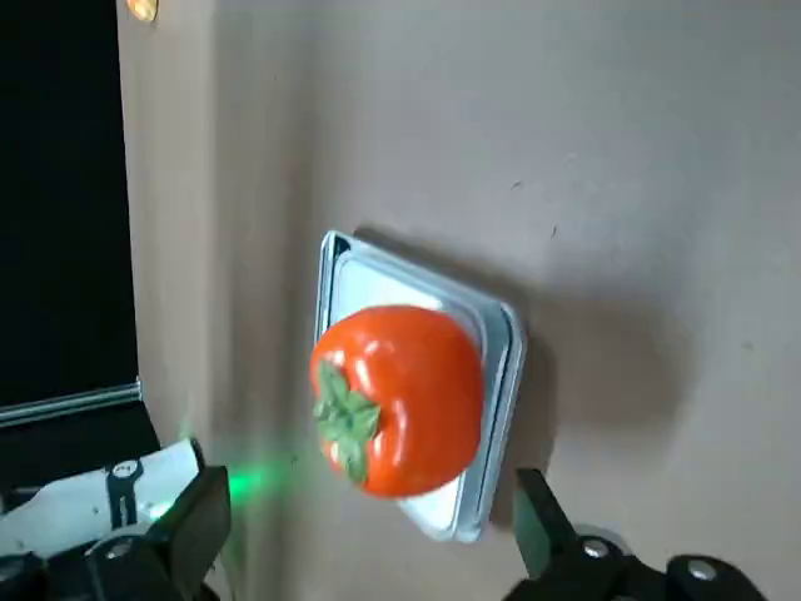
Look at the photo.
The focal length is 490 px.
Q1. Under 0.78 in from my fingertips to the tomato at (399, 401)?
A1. No

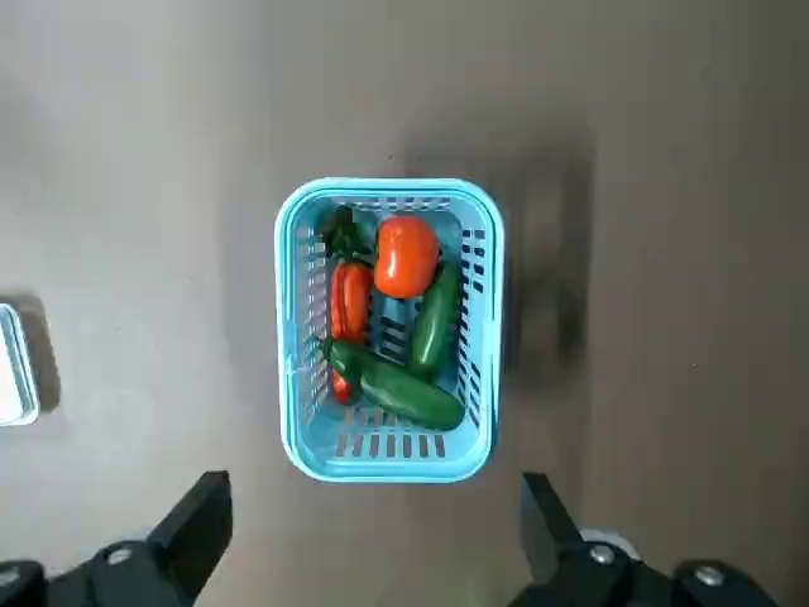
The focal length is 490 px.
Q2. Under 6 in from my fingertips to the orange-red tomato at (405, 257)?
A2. No

